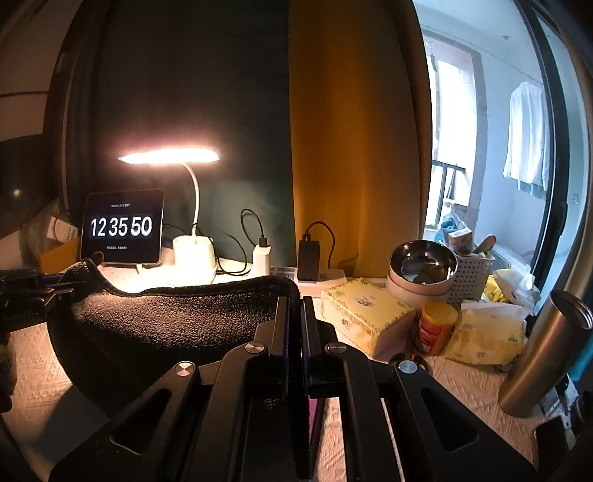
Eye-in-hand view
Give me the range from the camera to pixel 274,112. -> 14.6 in.
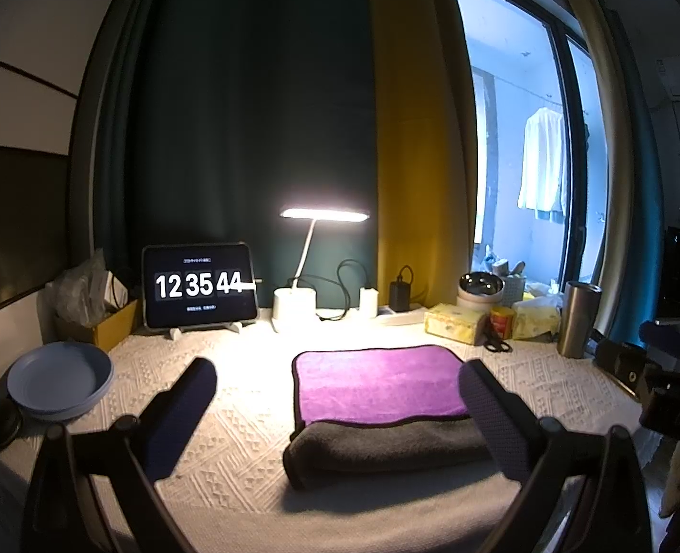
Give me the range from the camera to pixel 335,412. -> 13.7 in.
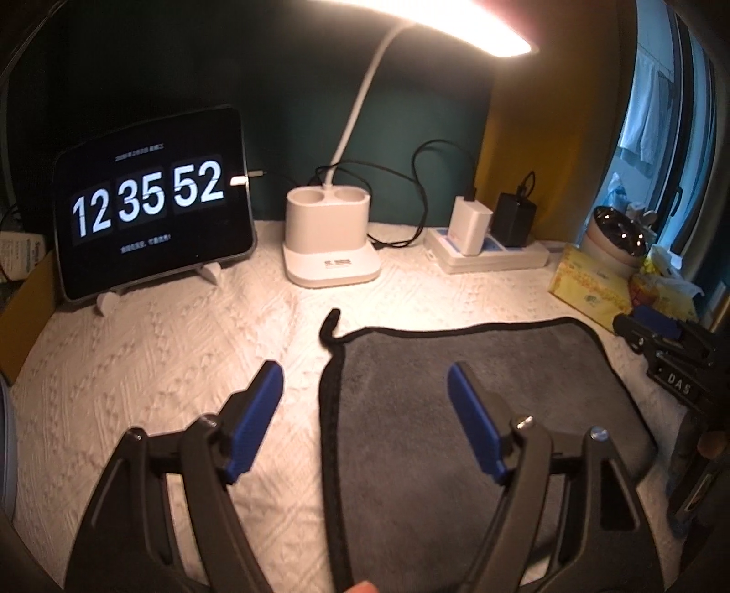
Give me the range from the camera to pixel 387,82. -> 9.3 in.
